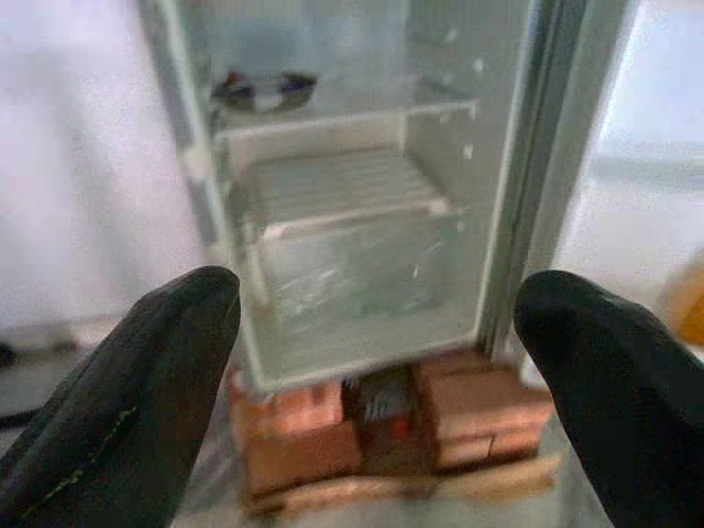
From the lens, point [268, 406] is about 82.5 cm away.
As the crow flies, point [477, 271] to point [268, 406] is 44.8 cm.
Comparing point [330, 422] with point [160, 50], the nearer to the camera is point [160, 50].
